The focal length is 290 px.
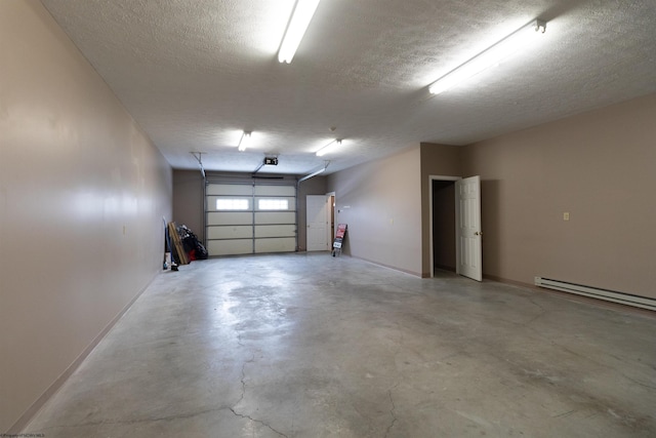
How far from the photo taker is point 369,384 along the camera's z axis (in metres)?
2.21

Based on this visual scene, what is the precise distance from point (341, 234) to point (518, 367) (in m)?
7.06

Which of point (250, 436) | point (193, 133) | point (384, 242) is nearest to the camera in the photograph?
point (250, 436)

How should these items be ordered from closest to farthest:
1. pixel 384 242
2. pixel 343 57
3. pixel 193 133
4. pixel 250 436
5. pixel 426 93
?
pixel 250 436 → pixel 343 57 → pixel 426 93 → pixel 193 133 → pixel 384 242

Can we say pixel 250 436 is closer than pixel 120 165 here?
Yes

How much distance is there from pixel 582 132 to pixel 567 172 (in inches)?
22.8

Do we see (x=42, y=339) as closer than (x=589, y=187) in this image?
Yes

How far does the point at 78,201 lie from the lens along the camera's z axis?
2451 mm

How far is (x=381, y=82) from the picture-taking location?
10.7 feet

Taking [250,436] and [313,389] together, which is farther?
[313,389]

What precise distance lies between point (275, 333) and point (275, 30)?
2.85 m

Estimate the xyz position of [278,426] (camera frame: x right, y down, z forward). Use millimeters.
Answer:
(-299, 1247, 1773)

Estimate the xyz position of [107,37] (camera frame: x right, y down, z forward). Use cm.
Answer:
(-178, -146, 238)

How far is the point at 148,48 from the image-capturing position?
2.54 meters

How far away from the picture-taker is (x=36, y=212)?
1.89 m

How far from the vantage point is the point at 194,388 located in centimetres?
217

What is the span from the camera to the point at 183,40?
7.97ft

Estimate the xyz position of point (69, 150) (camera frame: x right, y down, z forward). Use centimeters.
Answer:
(-203, -54, 231)

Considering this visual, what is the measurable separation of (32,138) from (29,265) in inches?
30.9

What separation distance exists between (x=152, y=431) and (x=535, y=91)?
4769 millimetres

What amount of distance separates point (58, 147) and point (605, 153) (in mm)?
6016

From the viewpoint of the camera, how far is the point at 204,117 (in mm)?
4250

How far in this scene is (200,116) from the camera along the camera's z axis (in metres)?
4.20
